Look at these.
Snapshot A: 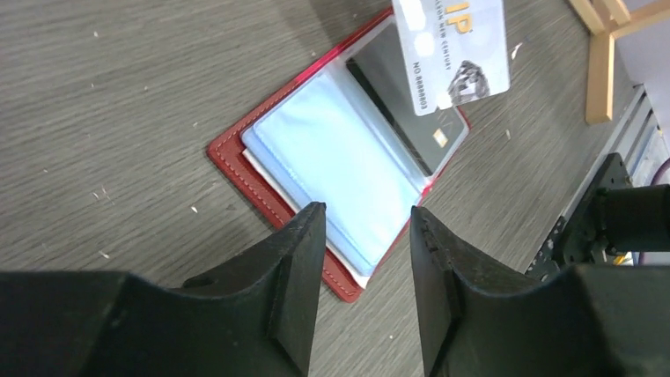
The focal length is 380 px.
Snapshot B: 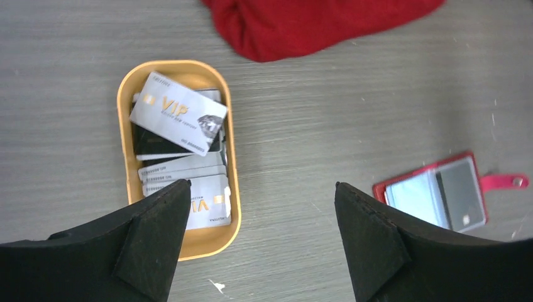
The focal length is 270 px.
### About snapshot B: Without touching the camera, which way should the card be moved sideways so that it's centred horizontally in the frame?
right

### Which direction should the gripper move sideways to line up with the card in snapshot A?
right

